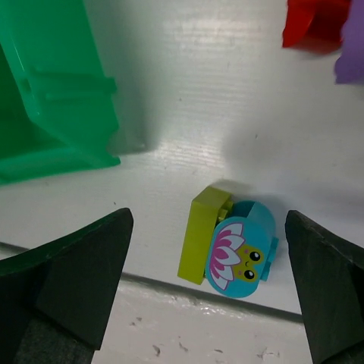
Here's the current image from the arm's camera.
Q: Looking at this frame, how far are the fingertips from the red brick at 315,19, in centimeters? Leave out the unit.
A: 11
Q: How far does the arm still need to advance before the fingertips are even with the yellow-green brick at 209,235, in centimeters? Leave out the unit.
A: 2
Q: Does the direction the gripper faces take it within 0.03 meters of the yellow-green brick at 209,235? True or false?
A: False
